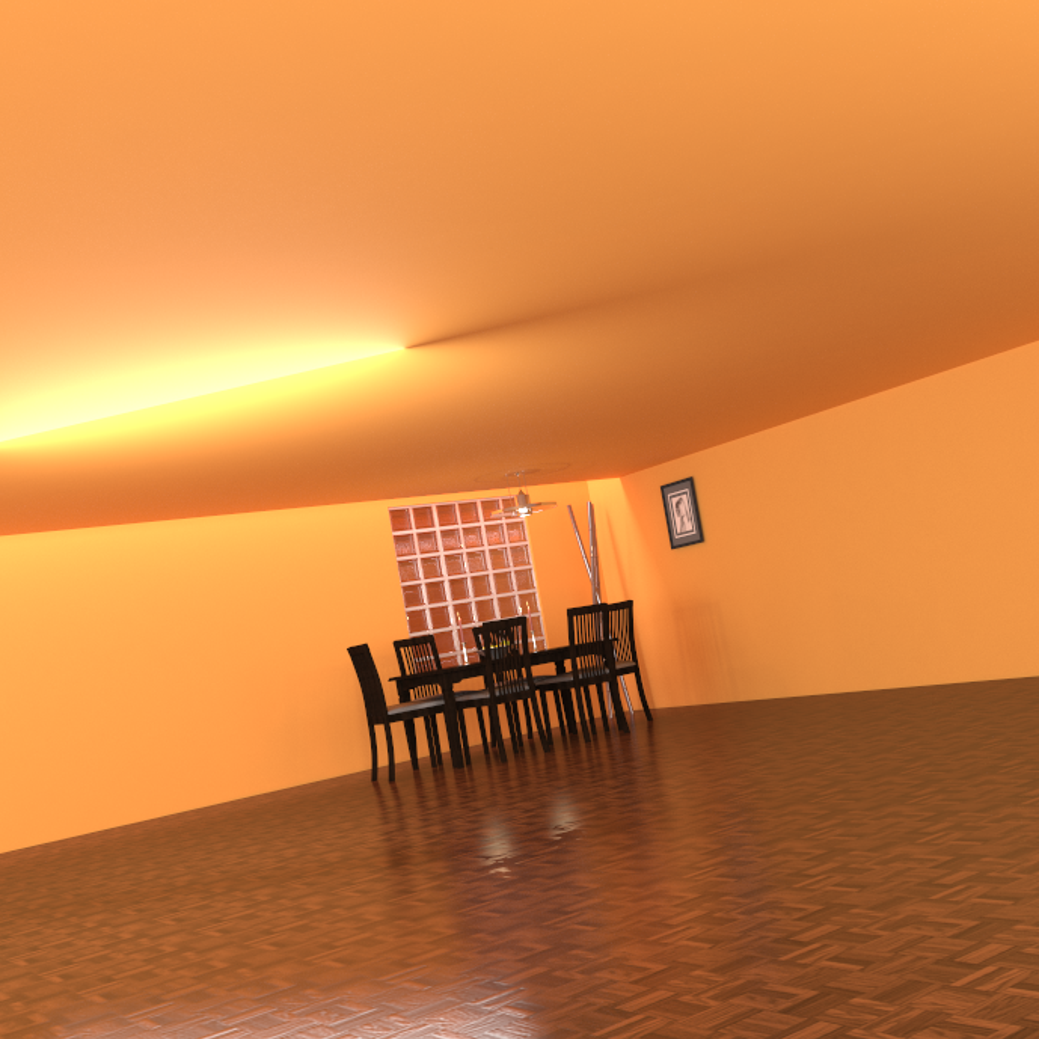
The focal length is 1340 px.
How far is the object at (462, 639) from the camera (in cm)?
804.7
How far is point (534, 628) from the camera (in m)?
8.42
